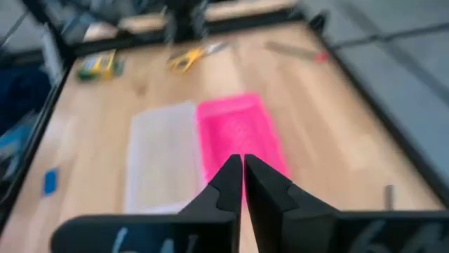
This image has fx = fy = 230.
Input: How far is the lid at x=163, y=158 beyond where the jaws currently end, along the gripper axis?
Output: about 11.6 in
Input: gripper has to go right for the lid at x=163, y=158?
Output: no
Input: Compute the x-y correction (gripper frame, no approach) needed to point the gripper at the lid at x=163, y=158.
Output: left 5.0 in / down 6.3 in
